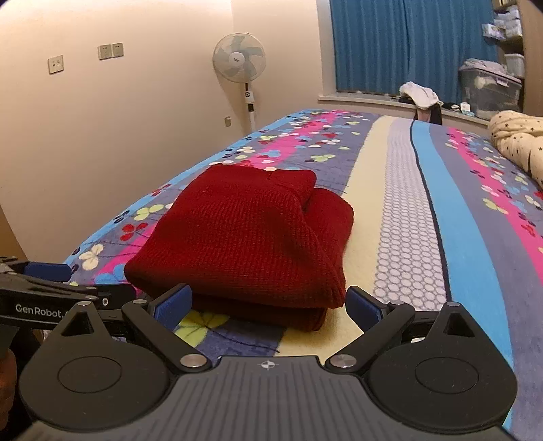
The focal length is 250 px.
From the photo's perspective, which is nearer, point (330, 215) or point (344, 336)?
point (344, 336)

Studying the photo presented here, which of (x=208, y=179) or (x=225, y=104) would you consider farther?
(x=225, y=104)

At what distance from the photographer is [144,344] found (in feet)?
0.220

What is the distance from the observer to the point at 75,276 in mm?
339

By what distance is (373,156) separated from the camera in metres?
0.716

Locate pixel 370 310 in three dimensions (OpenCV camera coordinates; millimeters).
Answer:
(43, 35, 98)

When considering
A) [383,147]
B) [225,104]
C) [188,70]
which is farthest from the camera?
[225,104]

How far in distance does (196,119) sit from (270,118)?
0.718 metres

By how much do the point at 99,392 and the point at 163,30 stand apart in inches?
74.87

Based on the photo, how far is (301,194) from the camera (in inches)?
13.08

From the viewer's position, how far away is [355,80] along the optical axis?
2.226 metres

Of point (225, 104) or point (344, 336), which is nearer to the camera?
point (344, 336)

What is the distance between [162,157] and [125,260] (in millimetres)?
1367

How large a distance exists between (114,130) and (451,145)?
1709mm

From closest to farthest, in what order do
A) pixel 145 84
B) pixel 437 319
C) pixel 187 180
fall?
pixel 437 319, pixel 187 180, pixel 145 84

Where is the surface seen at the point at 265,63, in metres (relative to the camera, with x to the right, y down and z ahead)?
(-0.023, -1.289, 1.705)

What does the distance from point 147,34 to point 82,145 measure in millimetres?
822

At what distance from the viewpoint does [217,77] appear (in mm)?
1840

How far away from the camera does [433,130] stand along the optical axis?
1.090 metres

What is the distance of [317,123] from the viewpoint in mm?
1141

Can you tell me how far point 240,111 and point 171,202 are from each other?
6.239ft

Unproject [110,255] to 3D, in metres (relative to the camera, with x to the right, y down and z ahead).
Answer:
(-0.275, 0.049, 0.380)

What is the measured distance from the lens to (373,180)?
1.840ft
